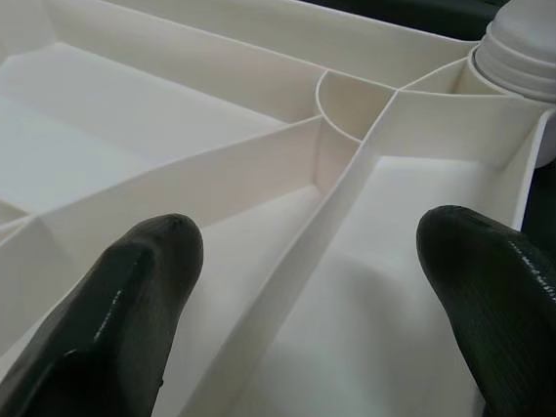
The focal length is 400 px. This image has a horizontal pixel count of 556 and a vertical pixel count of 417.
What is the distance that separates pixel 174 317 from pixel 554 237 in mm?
157

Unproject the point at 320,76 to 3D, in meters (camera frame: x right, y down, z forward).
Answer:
(0.020, -0.061, 0.178)

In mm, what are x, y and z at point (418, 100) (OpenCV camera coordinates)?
(59, -45, 162)

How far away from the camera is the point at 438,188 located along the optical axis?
15.4 cm

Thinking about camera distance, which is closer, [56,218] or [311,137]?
[56,218]

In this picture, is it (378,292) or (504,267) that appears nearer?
(504,267)

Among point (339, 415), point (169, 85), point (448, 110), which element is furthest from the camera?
point (169, 85)

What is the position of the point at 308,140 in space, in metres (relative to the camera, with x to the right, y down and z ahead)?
(0.013, -0.029, 0.166)

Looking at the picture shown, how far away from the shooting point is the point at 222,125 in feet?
0.66

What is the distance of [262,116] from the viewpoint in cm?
20.8

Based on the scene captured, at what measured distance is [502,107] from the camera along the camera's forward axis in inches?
6.24

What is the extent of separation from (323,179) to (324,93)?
1.60 inches

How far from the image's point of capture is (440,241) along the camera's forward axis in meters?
0.09

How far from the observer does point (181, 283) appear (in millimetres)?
84

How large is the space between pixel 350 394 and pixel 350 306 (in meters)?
0.03

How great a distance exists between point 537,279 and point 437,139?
0.11m

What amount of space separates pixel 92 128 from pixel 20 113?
0.05 metres

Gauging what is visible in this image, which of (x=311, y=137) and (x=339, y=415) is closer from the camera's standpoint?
(x=339, y=415)

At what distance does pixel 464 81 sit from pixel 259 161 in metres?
0.10

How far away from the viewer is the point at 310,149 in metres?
0.17

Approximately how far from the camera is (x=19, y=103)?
21.5 cm

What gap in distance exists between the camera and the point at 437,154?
0.17 meters

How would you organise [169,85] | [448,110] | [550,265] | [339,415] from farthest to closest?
[169,85], [448,110], [339,415], [550,265]
